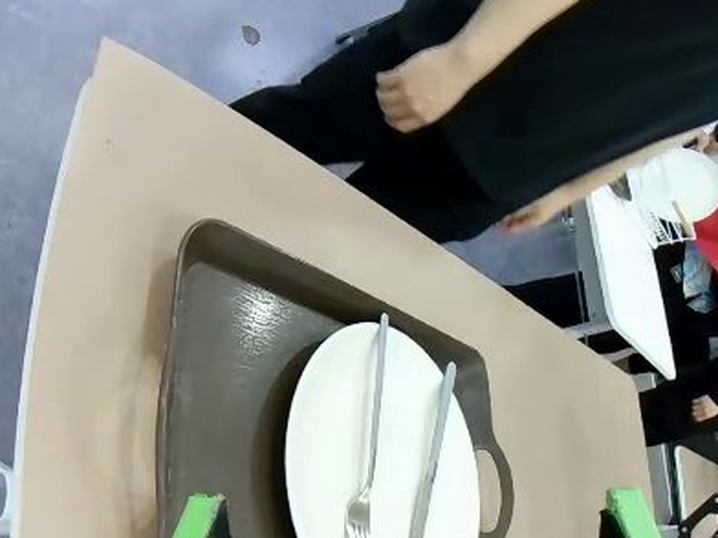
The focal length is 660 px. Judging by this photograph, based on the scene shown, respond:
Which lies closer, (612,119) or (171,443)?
(171,443)

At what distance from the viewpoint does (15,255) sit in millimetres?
1203

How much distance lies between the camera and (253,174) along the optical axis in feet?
1.71

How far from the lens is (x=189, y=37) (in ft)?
5.85

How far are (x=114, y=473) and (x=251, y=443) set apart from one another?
0.11 m

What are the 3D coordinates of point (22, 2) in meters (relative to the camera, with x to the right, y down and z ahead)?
(-0.796, -0.638, 1.353)

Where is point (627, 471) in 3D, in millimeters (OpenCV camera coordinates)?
(461, 345, 1045)

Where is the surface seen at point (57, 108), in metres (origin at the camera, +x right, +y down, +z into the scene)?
(-0.678, -0.367, 1.370)

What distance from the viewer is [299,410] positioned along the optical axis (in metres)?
0.45

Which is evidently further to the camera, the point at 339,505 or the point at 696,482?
the point at 696,482

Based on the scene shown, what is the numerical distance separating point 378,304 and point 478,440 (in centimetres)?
19.9

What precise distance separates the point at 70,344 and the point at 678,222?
1.96 m

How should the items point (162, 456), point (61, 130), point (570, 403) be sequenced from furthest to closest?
1. point (61, 130)
2. point (570, 403)
3. point (162, 456)

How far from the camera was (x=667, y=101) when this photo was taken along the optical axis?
718 millimetres

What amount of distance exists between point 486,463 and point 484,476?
1.6 centimetres

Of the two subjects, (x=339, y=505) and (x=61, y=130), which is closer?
(x=339, y=505)

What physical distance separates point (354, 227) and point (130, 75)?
24.9 centimetres

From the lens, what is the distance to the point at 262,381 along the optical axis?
45.7 cm

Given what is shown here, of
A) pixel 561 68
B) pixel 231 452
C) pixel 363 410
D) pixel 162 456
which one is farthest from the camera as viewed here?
pixel 561 68

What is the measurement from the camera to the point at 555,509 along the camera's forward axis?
0.77 meters

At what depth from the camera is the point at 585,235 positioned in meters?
1.37

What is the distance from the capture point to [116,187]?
0.41m

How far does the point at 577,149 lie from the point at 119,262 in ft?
1.95
